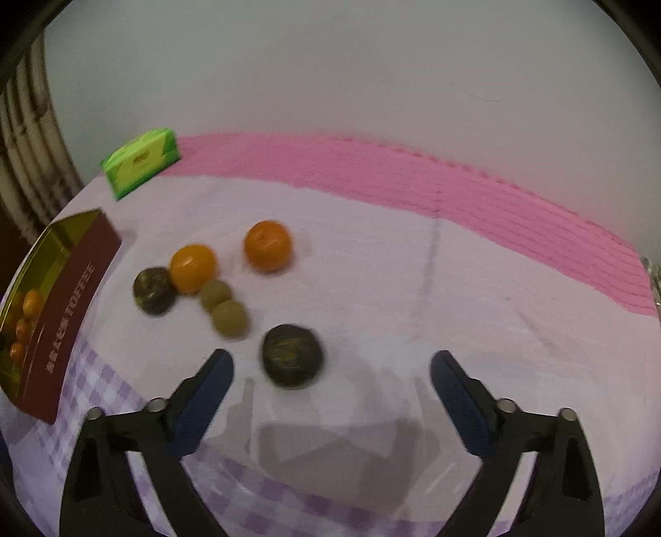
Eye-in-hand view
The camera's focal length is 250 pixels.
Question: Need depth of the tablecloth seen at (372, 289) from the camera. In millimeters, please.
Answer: 183 millimeters

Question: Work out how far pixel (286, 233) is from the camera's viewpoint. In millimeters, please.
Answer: 183 millimeters

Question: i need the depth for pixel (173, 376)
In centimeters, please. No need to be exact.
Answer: 14 centimeters

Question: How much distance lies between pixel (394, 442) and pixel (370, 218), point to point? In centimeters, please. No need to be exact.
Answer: 19 centimeters

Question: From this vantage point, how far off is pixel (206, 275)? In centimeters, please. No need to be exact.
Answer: 17 centimeters

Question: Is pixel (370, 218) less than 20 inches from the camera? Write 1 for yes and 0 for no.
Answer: 1

